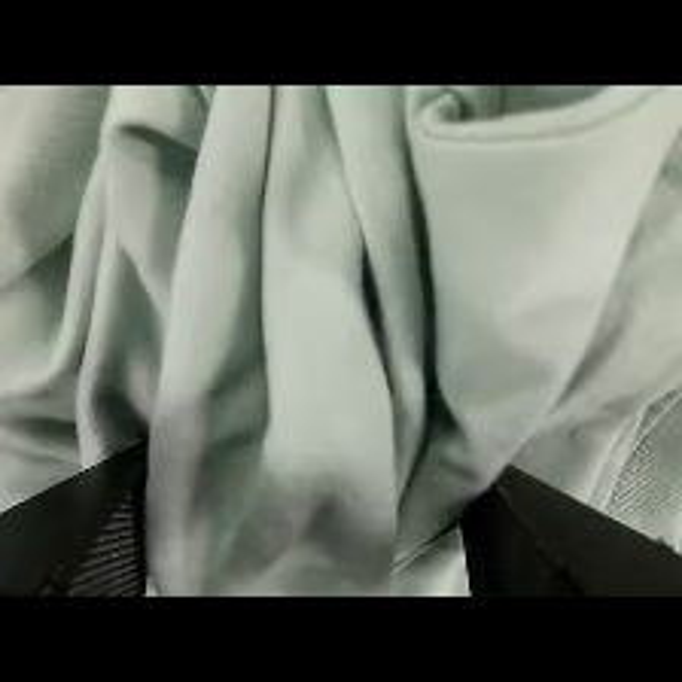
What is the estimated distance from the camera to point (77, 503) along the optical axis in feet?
0.289

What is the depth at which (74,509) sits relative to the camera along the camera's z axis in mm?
86
